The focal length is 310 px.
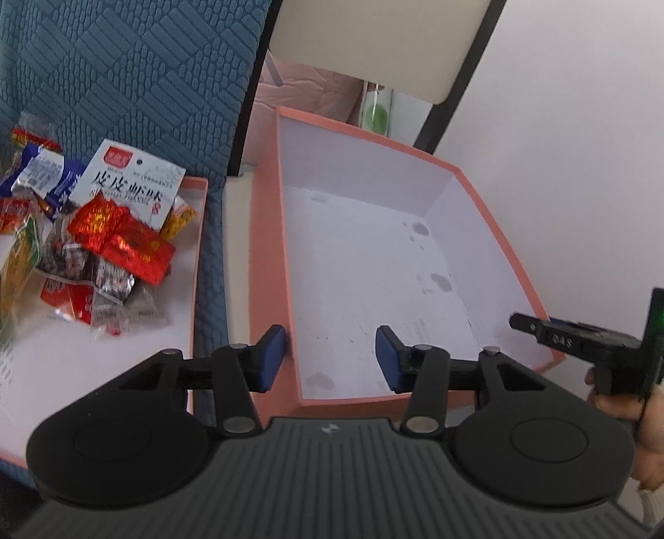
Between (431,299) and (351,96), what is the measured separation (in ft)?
2.78

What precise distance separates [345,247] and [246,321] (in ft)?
0.49

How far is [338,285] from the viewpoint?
0.34m

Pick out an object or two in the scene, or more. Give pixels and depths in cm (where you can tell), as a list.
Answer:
- orange box (266, 257)
- shallow orange lid (195, 265): 30.7 cm
- blue quilted cover (125, 75): 23.8 cm

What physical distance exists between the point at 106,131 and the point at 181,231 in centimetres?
16.9

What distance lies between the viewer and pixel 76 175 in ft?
0.95

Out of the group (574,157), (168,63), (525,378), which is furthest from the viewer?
(574,157)

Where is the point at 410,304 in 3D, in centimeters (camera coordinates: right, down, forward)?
(8.9, 4.9, 35.8)

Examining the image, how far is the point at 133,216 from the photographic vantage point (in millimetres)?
266

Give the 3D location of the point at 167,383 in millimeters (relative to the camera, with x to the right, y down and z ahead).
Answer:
(-46, 34, 74)

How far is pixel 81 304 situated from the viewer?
9.03 inches

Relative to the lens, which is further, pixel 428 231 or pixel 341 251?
pixel 428 231

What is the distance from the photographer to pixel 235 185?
40.5cm

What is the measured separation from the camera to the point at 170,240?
311 millimetres

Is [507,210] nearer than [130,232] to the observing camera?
No

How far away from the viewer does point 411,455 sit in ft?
0.17

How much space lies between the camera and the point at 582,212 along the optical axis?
401 mm

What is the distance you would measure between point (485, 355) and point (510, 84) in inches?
26.44
